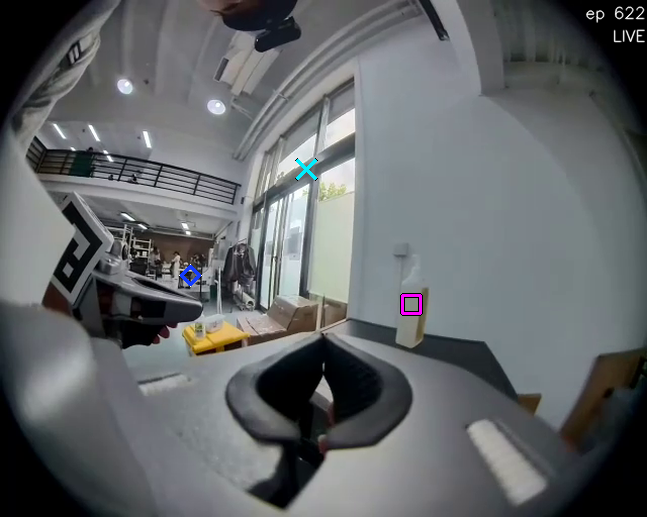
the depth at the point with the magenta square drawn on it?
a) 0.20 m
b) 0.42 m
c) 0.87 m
b

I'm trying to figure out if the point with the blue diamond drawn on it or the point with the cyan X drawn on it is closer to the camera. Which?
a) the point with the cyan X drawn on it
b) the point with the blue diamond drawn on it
a

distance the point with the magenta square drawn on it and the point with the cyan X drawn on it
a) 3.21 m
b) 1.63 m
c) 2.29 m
c

